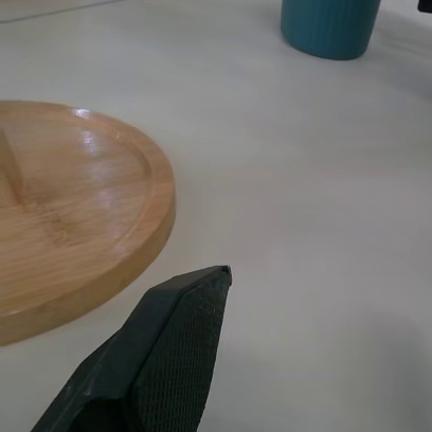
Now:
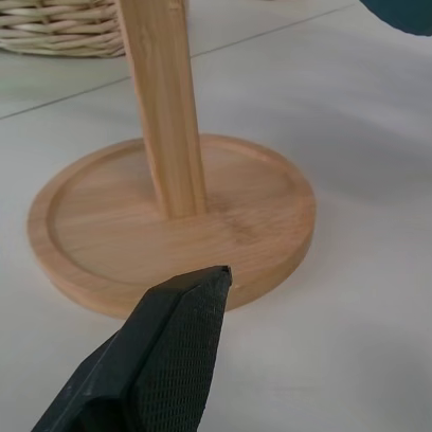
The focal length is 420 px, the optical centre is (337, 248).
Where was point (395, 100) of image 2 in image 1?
[304, 73]
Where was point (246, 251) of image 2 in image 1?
[63, 255]
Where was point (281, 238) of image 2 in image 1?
[116, 237]
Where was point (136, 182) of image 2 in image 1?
out of view
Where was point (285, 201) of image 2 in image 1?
[134, 189]
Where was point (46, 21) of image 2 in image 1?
out of view
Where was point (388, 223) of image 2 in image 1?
[272, 216]
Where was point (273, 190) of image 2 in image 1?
[122, 174]
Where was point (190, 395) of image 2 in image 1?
on the gripper
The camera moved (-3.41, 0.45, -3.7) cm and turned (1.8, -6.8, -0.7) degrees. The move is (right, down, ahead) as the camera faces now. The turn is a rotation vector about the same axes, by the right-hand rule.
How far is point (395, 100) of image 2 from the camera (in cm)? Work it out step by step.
In image 1: (304, 73)
Lens distortion: small
Without the rotation = (304, 73) rotated by (-1.8, 6.8, 0.7) degrees = (356, 89)
Parallax in x = 356 - 395 = -39 px
Pixels from centre = 356 - 337 = 19 px
Depth = (focal length · move right - pixels from centre · move ahead) / parallax = (420 · (-3.41) - 19 · (-3.7)) / (-39) = (-1432.2 - (-70.3)) / (-39) = -1361.9 / (-39) = 34.9 cm
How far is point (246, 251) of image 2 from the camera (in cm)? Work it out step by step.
In image 1: (63, 255)
Lens distortion: small
Without the rotation = (63, 255) rotated by (-1.8, 6.8, 0.7) degrees = (129, 264)
Parallax in x = 129 - 246 = -117 px
Pixels from centre = 129 - 337 = -208 px
Depth = (focal length · move right - pixels from centre · move ahead) / parallax = (420 · (-3.41) - (-208) · (-3.7)) / (-117) = (-1432.2 - 769.6) / (-117) = -2201.8 / (-117) = 18.8 cm
